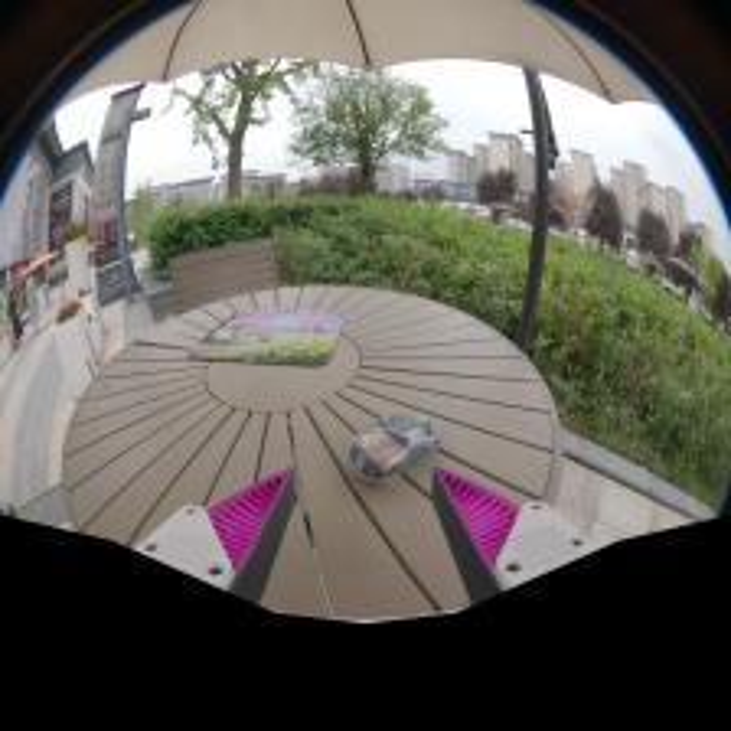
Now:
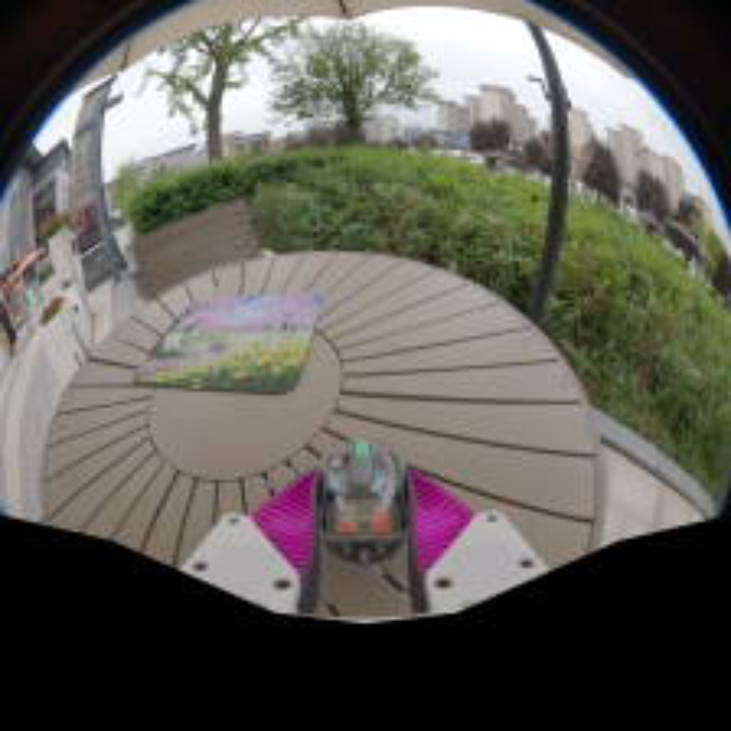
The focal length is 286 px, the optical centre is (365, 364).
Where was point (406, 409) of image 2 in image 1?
[406, 377]
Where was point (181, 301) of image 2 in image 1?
[224, 311]
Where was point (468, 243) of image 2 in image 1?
[466, 291]
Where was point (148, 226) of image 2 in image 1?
[168, 253]
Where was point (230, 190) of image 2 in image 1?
[248, 229]
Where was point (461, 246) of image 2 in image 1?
[460, 294]
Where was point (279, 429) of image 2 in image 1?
[316, 385]
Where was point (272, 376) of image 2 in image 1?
[310, 357]
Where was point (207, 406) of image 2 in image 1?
[259, 372]
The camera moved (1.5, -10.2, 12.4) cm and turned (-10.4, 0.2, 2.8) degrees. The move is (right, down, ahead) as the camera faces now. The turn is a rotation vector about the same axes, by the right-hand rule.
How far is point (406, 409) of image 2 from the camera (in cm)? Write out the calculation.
Match in image 1: (406, 377)
Lens distortion: small
With the camera's turn undone = (406, 377) rotated by (10.4, -0.2, -2.8) degrees = (405, 323)
Disparity in y = 323 - 409 = -86 px
Pixels from centre = 323 - 364 = -41 px
Depth = (focal length * move down - pixels from centre * move ahead) / disparity = (286 * (-10.2) - (-41) * 12.4) / (-86) = (-2917.2 - (-508.4)) / (-86) = -2408.8 / (-86) = 28.0 cm
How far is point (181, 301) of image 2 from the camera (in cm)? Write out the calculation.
Match in image 1: (224, 311)
Lens distortion: too large to triangulate
Depth ~ 48.8 cm
